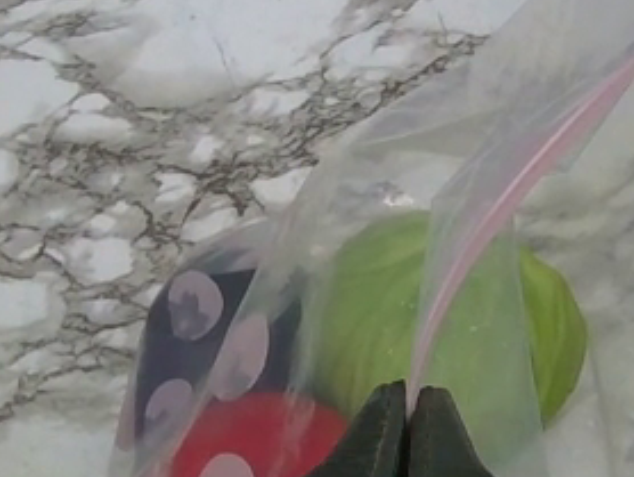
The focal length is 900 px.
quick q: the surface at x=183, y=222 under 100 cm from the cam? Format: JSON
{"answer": true}
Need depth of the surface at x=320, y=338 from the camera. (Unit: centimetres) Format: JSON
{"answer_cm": 29.0}
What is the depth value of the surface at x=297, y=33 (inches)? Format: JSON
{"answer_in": 18.2}
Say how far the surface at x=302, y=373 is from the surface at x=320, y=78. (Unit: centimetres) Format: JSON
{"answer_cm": 20.5}
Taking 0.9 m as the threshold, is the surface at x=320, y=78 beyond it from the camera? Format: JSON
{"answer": false}
